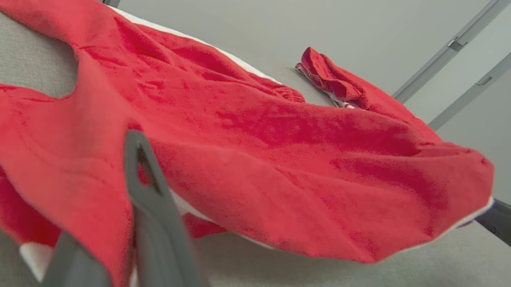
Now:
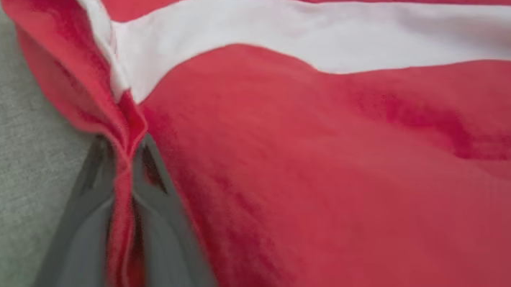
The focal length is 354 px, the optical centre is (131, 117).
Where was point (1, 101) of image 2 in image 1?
[15, 25]
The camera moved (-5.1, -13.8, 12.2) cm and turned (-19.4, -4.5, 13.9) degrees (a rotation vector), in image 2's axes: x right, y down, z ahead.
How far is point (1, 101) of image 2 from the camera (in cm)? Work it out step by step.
Match in image 1: (15, 25)
Lens distortion: small
Corrected for the turn = (15, 25) rotated by (19.4, 4.5, -13.9) degrees = (-6, -82)
Parallax in y = -82 − 101 = -183 px
Pixels from centre = -82 − 117 = -199 px
Depth = (focal length × move down − pixels from centre × move ahead) / parallax = (354 × (-13.8) − (-199) × 12.2) / (-183) = (-4885.2 − (-2427.8)) / (-183) = -2457.4 / (-183) = 13.4 cm
